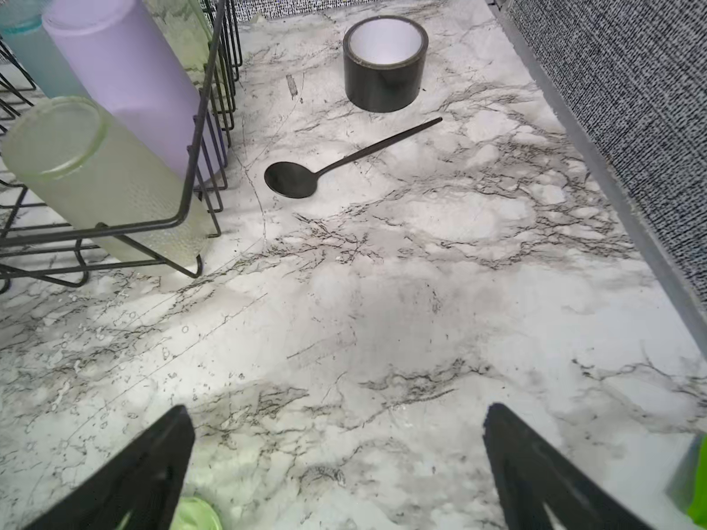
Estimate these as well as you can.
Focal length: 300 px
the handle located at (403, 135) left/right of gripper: right
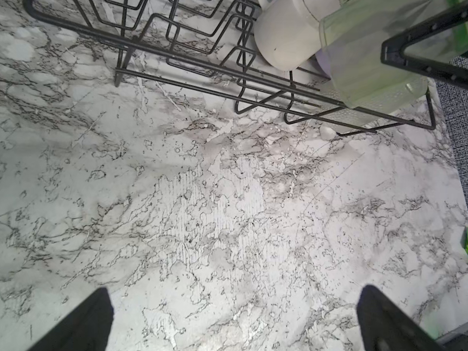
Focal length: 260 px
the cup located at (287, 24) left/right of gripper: right
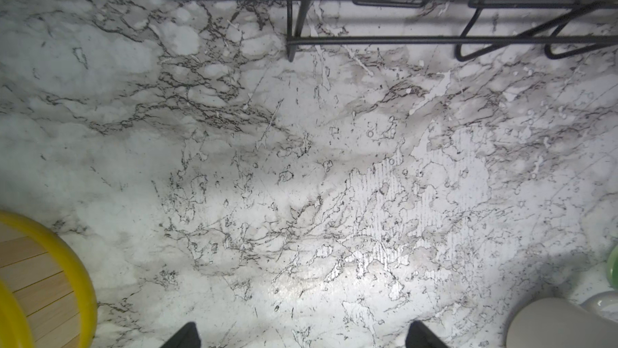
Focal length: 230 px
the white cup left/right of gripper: right
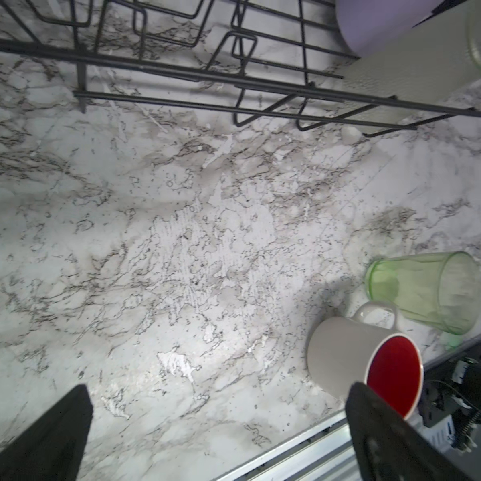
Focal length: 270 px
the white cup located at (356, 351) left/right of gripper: right
